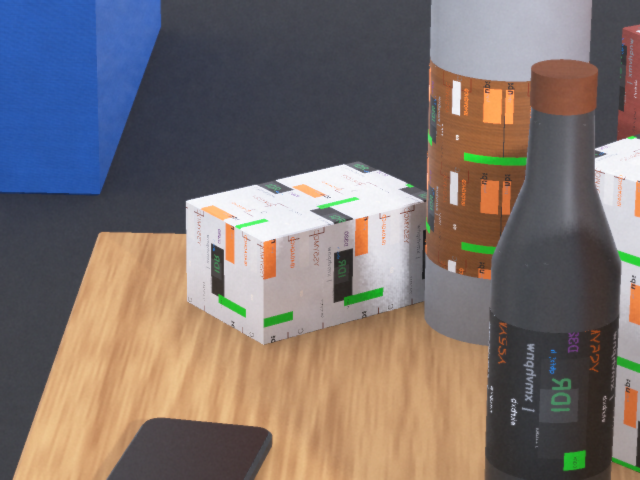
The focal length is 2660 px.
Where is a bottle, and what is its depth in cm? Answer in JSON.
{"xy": [554, 298], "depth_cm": 120.1}
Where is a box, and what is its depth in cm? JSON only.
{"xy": [307, 251], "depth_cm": 148.3}
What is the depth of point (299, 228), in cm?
148.0
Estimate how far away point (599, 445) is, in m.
1.237
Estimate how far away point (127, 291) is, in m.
1.559
